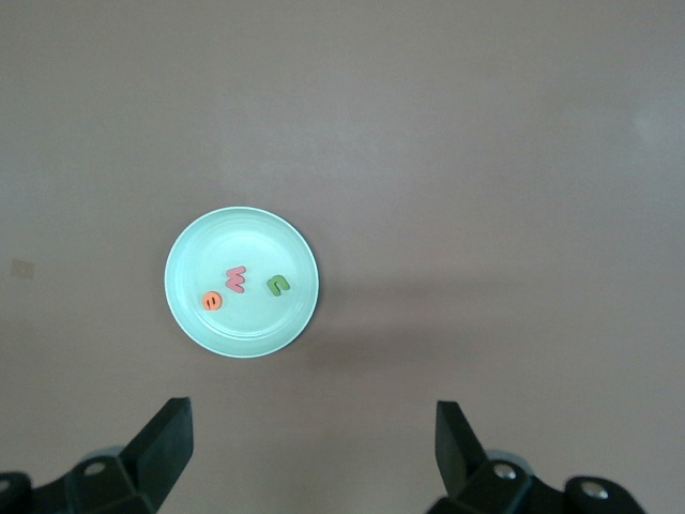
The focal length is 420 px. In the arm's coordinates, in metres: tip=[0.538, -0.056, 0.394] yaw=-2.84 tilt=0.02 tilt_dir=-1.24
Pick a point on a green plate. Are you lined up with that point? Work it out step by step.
Green plate: pixel (243, 282)
Where the gripper would land: (334, 275)
Error right in the image ≈ -0.121 m
Error up in the image ≈ -0.006 m
Image right, in the arm's axes = (cos(yaw), sin(yaw)) = (cos(-2.84), sin(-2.84)) = (-0.955, -0.297)
Image up, in the arm's axes = (-sin(yaw), cos(yaw)) = (0.297, -0.955)
Move = error right × image right + error up × image up = -0.121 × (-0.955, -0.297) + (-0.006) × (0.297, -0.955) = (0.114, 0.042) m
New position = tip + move = (0.538, -0.056) + (0.114, 0.042) = (0.652, -0.014) m
Length of the move = √(0.114² + 0.042²) = 0.121 m
Lined up (within 0.02 m)? 0.121 ≥ 0.02, so no
